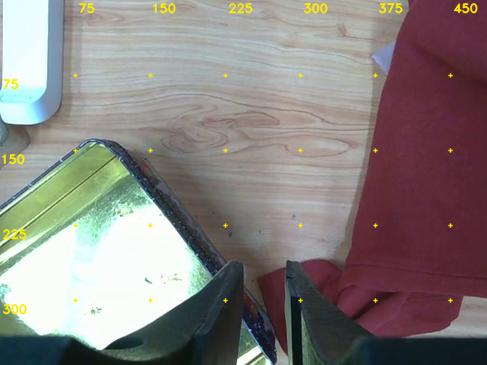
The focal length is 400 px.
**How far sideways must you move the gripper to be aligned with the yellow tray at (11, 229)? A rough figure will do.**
Left: 17 cm.

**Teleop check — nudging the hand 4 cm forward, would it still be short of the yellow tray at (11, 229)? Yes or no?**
Yes.

